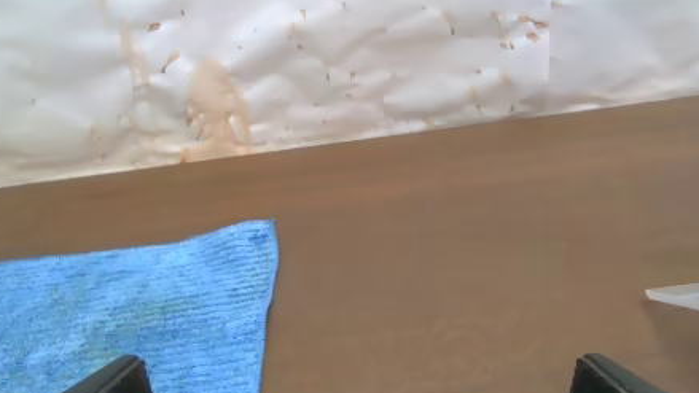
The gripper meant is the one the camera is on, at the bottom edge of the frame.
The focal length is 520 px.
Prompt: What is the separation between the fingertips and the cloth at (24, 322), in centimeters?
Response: 37 centimeters

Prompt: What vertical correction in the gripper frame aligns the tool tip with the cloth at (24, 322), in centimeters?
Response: down by 18 centimeters

